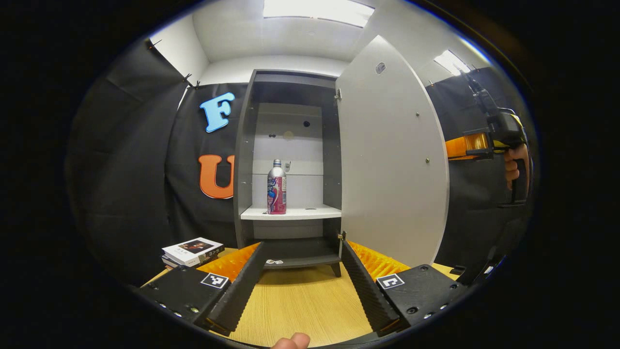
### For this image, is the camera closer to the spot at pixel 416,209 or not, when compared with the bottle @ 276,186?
Yep

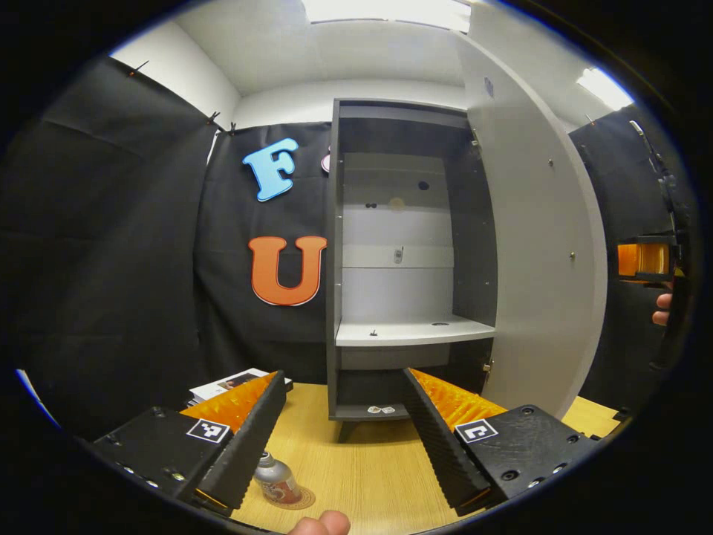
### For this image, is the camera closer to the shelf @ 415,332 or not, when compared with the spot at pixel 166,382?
Yep

